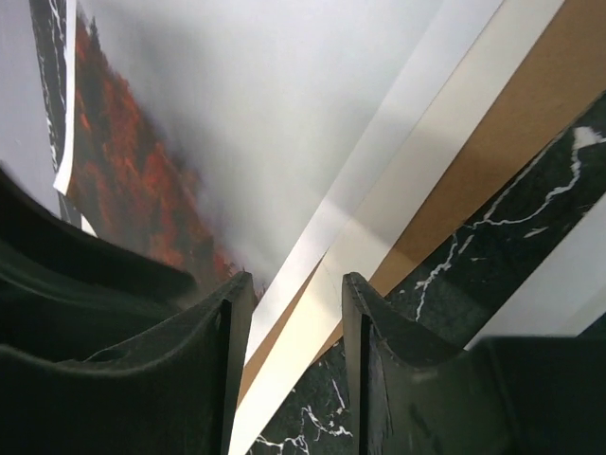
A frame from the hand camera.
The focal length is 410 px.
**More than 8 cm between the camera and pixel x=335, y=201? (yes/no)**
Yes.

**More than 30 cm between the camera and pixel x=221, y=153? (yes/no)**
No.

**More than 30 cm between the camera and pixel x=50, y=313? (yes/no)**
No.

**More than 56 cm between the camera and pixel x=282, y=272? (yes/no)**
No.

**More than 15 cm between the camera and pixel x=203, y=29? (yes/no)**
Yes.

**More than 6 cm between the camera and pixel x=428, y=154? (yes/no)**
Yes.

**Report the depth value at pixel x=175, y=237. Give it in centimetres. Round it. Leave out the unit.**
30

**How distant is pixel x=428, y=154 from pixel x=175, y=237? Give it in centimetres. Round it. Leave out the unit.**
21

